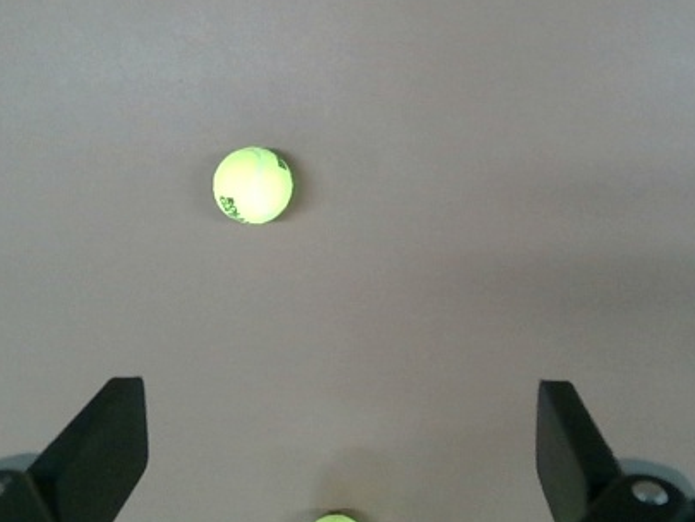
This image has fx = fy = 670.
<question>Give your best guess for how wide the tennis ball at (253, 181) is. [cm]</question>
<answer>~6.6 centimetres</answer>
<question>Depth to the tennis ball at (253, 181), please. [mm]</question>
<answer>~561 millimetres</answer>
